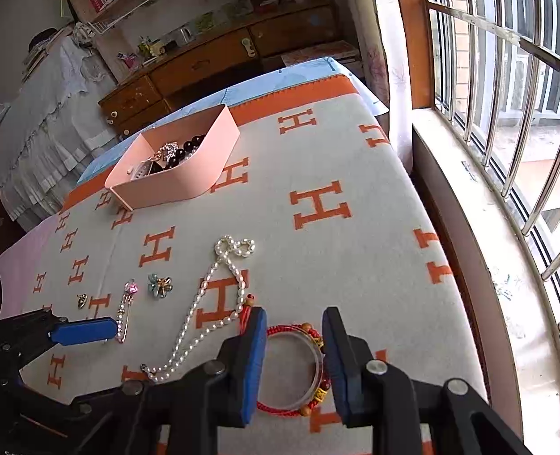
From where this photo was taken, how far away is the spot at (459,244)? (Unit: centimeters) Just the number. 60.5
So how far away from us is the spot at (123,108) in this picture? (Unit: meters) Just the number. 1.111
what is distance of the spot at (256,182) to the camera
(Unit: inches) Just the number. 10.8
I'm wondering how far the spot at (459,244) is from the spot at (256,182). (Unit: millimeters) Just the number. 600
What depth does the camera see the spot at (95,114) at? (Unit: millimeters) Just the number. 1151
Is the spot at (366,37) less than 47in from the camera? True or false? true
